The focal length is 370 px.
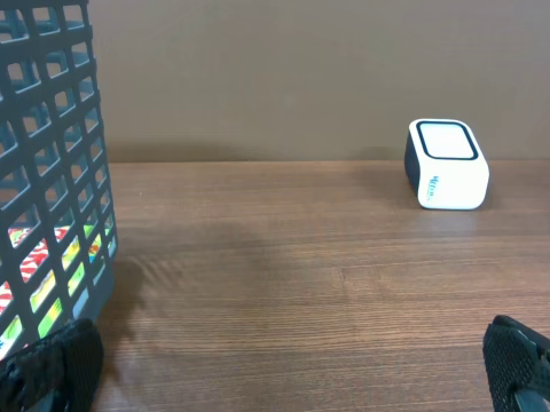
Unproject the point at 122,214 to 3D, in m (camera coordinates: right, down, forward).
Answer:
(-0.198, 0.011, 0.493)

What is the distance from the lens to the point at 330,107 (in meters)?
0.589

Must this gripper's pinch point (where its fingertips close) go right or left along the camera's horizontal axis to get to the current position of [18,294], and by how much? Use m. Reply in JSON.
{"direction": "left", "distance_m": 0.150}

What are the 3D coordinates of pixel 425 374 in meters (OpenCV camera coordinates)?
(0.116, 0.130, 0.279)

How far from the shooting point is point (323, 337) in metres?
0.313

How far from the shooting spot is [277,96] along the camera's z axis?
582 mm

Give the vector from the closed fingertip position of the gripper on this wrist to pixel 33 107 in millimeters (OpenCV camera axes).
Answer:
(-141, -90, 123)

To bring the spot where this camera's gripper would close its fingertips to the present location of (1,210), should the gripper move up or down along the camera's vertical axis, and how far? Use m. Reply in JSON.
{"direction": "up", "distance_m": 0.032}

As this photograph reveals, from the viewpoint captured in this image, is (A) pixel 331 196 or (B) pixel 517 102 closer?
(A) pixel 331 196

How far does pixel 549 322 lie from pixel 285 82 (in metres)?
0.450

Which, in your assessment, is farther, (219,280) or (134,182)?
(134,182)

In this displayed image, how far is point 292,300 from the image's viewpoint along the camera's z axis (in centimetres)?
35.2

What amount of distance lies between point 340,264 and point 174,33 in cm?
40.0

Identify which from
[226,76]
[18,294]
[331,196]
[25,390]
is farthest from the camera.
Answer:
[226,76]

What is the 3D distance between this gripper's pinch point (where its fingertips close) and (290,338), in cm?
23.2

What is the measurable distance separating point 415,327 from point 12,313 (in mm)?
292

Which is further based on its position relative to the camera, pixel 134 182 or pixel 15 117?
pixel 134 182

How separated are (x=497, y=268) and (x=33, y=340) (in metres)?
0.414

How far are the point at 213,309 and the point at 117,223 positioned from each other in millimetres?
203

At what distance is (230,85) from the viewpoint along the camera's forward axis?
57.3cm

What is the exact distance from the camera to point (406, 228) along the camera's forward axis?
0.450m

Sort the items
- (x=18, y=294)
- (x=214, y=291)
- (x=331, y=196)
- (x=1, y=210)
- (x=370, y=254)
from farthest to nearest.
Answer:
1. (x=331, y=196)
2. (x=370, y=254)
3. (x=214, y=291)
4. (x=18, y=294)
5. (x=1, y=210)

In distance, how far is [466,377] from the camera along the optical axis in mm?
275

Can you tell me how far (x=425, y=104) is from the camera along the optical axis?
0.586m

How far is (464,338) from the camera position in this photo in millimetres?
307

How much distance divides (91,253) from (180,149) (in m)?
0.323

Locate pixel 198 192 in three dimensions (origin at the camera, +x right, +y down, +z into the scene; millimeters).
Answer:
(-108, -19, 540)
